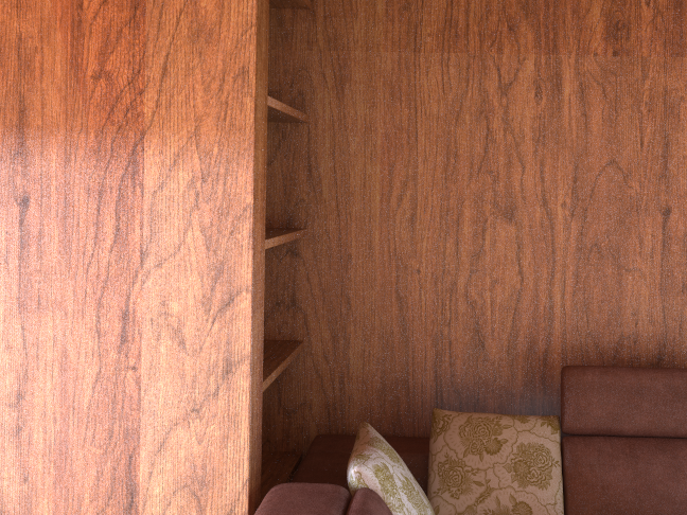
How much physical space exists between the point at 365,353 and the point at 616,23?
1377mm

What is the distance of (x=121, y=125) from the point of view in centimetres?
236

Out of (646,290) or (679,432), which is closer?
(679,432)

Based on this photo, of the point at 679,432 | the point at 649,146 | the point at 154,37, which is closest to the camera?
the point at 154,37

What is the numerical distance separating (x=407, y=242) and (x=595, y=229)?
24.6 inches

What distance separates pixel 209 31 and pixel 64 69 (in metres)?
0.37

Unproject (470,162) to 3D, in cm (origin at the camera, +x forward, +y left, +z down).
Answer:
(309, -42, -32)

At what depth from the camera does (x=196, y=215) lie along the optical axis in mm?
2355

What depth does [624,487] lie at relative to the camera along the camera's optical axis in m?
2.76

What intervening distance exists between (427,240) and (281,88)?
71 centimetres

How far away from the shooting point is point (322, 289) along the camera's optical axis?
319 centimetres

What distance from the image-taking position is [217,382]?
7.81ft

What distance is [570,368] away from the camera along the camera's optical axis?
2.91 m

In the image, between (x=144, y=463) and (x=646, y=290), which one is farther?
(x=646, y=290)

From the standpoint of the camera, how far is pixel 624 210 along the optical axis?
120 inches

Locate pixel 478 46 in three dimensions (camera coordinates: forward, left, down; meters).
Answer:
(3.06, -0.45, -0.70)

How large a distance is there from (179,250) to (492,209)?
3.83ft

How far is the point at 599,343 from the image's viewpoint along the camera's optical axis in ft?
10.1

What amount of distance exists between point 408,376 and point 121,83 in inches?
55.0

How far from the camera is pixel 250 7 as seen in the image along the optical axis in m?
2.30

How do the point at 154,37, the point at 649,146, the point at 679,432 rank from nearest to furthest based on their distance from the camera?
the point at 154,37
the point at 679,432
the point at 649,146

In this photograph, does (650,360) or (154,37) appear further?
(650,360)

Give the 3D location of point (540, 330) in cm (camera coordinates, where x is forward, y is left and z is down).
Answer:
(311, -66, 24)
